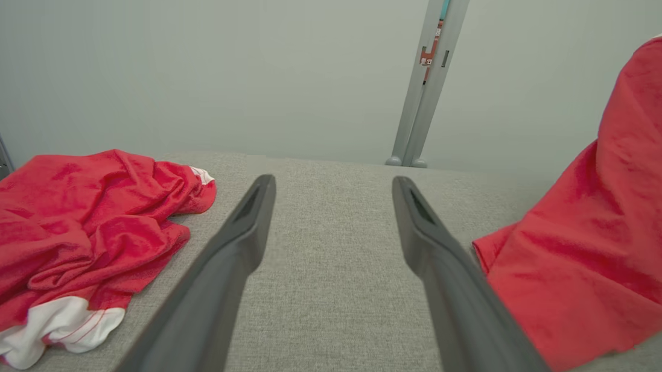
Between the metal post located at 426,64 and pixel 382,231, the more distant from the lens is the metal post located at 426,64.
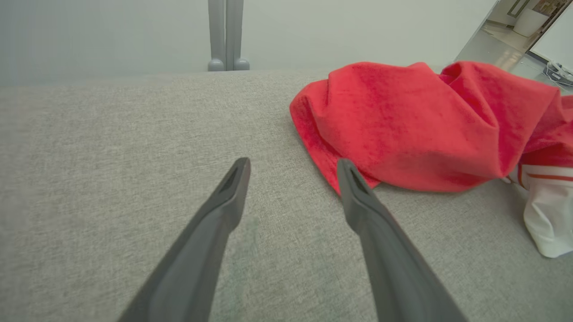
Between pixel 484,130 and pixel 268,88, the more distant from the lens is pixel 268,88.
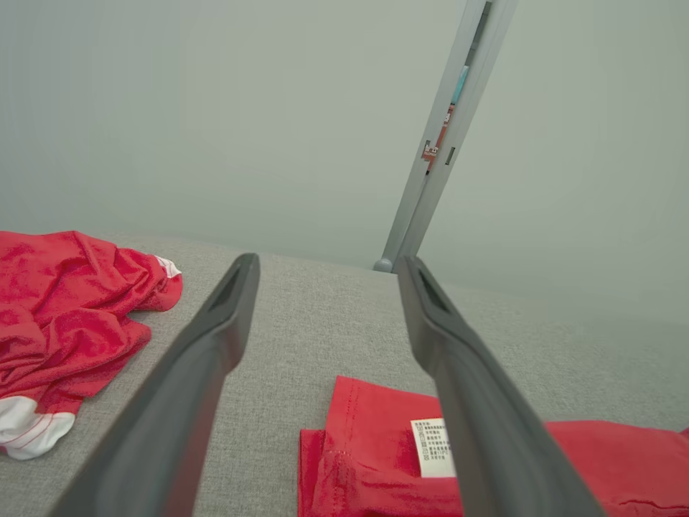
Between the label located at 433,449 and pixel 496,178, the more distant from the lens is pixel 496,178.
